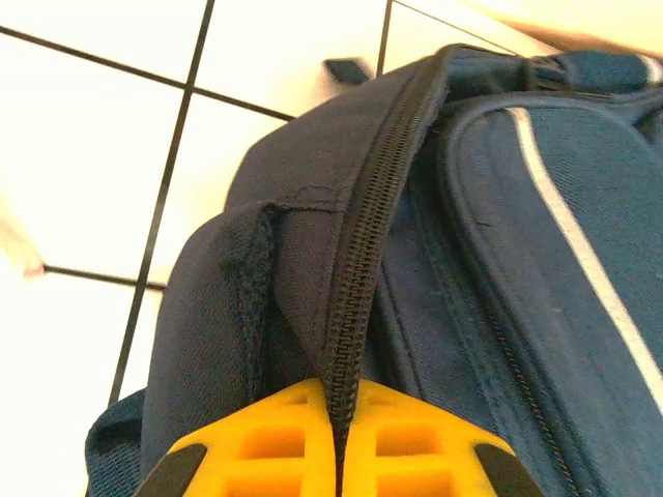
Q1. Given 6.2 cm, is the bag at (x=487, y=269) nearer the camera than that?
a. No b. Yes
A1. a

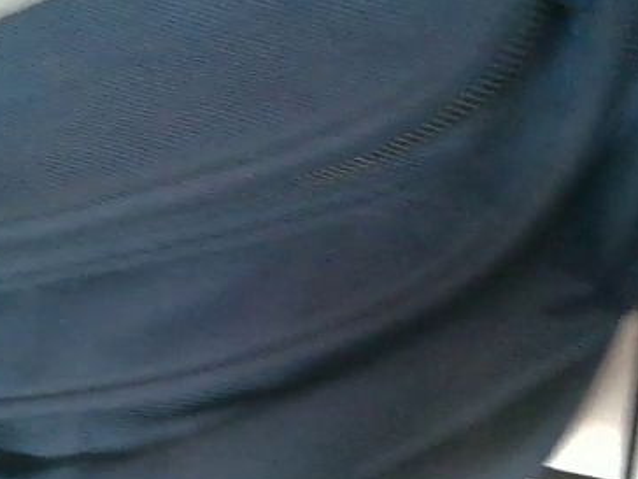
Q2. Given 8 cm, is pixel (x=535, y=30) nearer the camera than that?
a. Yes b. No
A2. b

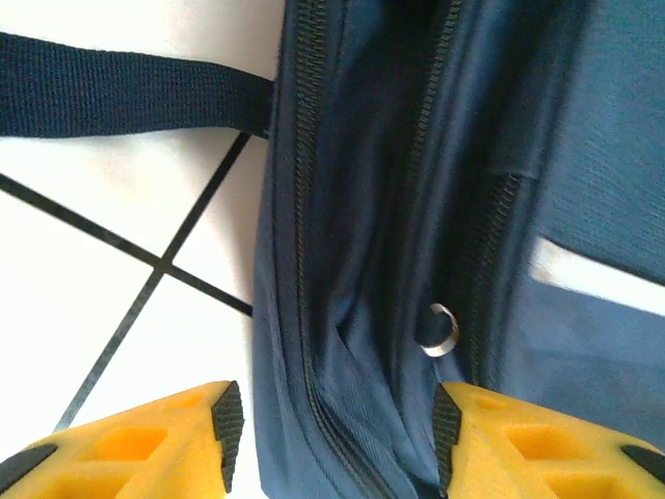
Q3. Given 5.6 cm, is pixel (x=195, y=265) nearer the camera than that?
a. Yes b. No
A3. b

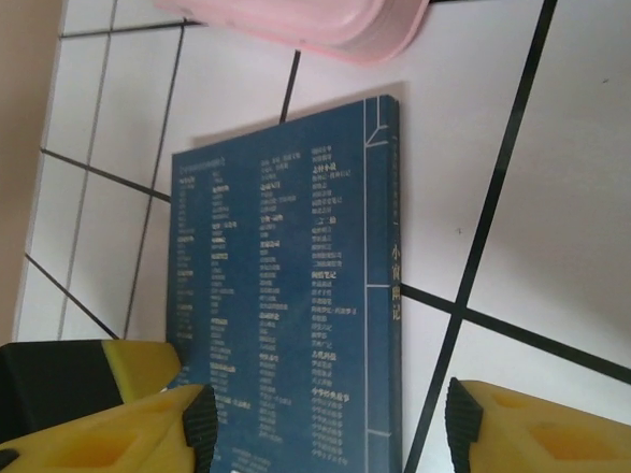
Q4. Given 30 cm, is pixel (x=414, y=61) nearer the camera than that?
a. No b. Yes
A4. b

